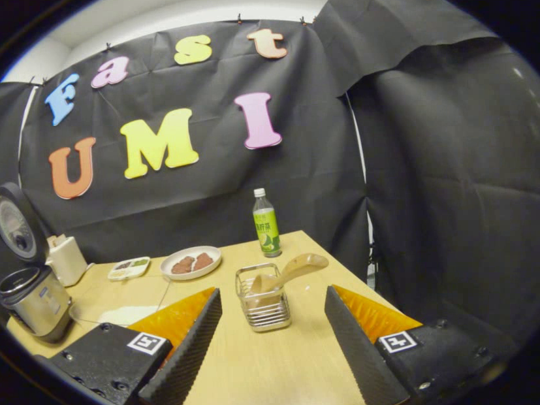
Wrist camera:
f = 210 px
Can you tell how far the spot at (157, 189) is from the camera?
813 millimeters
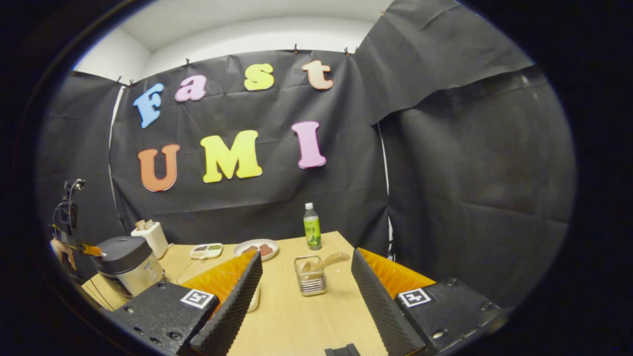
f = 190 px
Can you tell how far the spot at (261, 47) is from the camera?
967 millimeters
